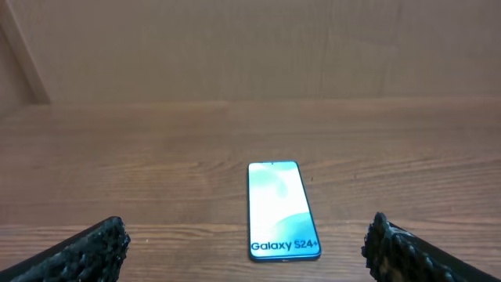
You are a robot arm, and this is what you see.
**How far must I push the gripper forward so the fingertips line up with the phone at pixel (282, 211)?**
In the gripper's forward direction, the gap from the tips to the phone at pixel (282, 211) measures 6.5 in.

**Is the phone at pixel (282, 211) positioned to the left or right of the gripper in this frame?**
To bring the tool in line with the phone at pixel (282, 211), nudge it right.

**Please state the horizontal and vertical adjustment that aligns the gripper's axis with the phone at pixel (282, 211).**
To center the phone at pixel (282, 211) on the tool axis, the gripper moves 1.5 in to the right and 5.4 in down.

